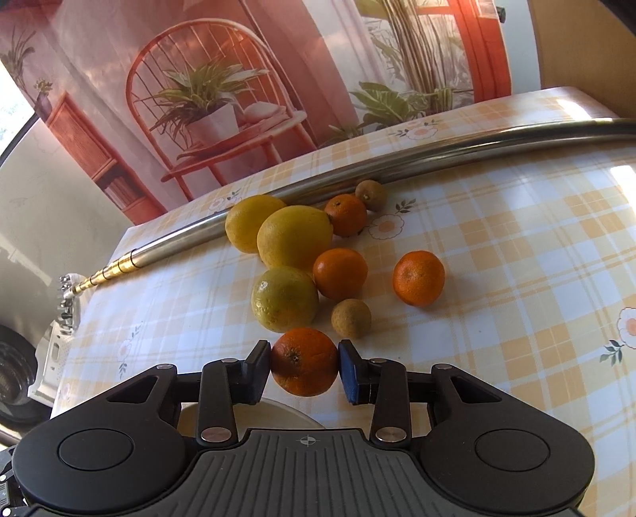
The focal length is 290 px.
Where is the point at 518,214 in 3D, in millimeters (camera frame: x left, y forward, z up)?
(-171, 189, 51)

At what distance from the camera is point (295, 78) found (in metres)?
0.548

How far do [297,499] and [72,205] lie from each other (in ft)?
4.527

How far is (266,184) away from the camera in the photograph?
383mm

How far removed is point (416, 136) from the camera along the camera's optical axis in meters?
0.312

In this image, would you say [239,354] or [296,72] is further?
[296,72]

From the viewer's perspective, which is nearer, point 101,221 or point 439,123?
point 439,123

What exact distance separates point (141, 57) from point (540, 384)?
856 millimetres

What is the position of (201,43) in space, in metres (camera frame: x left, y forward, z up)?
(0.223, 0.466, 0.508)

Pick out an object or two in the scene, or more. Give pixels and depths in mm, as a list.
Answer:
- mandarin (305, 361): 121 mm

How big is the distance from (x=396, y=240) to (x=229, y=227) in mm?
149

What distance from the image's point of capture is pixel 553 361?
123 mm

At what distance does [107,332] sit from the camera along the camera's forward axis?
0.349 meters

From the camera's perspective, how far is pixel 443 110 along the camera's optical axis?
1.749 feet

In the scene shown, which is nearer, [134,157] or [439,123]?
[439,123]

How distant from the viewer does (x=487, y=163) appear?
0.231m

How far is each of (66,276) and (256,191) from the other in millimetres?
545

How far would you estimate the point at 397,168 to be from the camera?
0.837 feet
